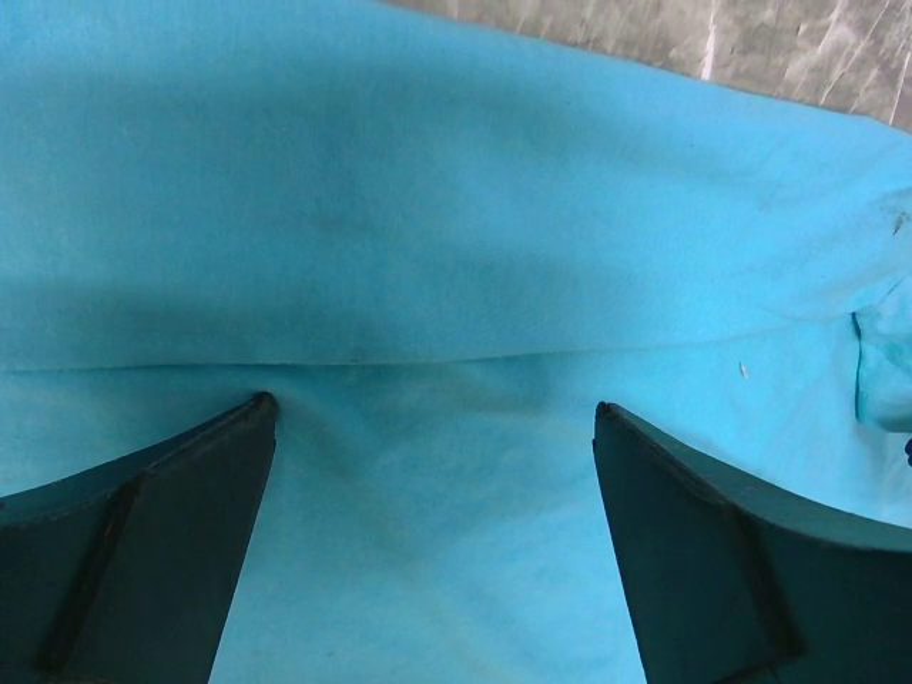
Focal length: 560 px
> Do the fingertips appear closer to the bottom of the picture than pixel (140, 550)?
no
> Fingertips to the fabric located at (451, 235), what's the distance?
approx. 50 millimetres
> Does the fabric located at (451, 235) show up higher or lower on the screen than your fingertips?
higher
